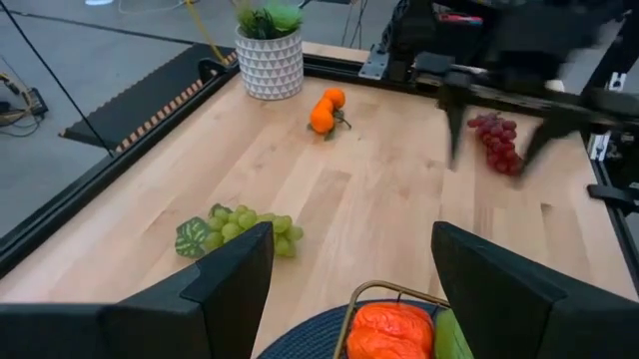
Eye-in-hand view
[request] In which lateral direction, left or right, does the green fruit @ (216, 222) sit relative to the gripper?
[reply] Left
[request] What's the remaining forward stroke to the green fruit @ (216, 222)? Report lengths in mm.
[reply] 257 mm
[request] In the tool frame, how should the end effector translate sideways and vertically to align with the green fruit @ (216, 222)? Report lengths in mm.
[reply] Left: 140 mm; down: 126 mm
